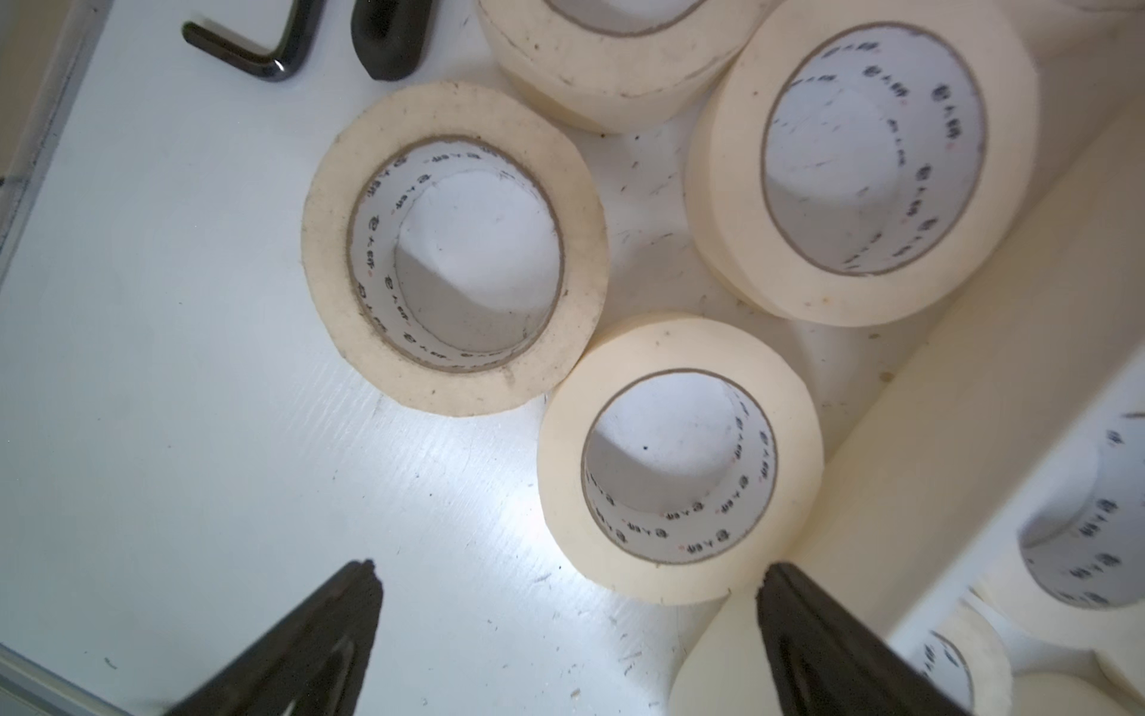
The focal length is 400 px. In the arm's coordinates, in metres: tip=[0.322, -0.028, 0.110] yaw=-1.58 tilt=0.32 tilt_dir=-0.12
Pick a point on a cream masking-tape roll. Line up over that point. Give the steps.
Cream masking-tape roll: pixel (455, 240)
Spot straight below the gripper: (565, 460)
Error right in the image ~ -0.049 m
Error up in the image ~ 0.087 m
Image right, in the arm's axes = (cos(yaw), sin(yaw)) = (cos(-1.58), sin(-1.58)) = (-0.009, -1.000)
Image up, in the arm's axes = (-sin(yaw), cos(yaw)) = (1.000, -0.009)
Move = error right * image right + error up * image up = -0.049 * (-0.009, -1.000) + 0.087 * (1.000, -0.009) = (0.087, 0.048) m
Target = tip + move = (0.322, -0.028) + (0.087, 0.048) = (0.409, 0.020) m
Distance to move = sqrt(0.087**2 + 0.048**2) = 0.099 m
Lined up before the move (within 0.02 m)? 0.099 >= 0.02, so no
